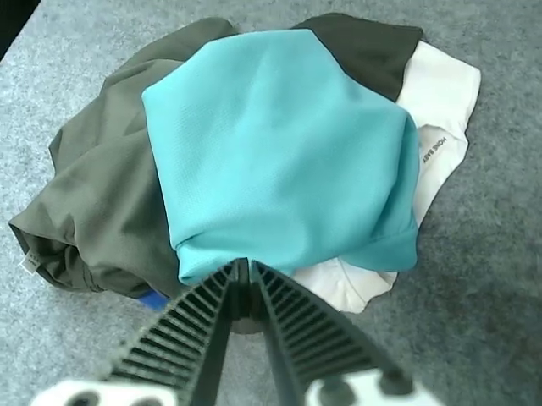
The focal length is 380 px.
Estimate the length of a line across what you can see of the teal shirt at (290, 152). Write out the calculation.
Physical span ≈ 15.6 cm
Endpoints: (155, 161), (418, 145)
Span in pixels = √((418 - 155)² + (161 - 145)²) = 263 px
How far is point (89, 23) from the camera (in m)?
0.40
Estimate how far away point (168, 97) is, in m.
0.21
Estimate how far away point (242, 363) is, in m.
0.27
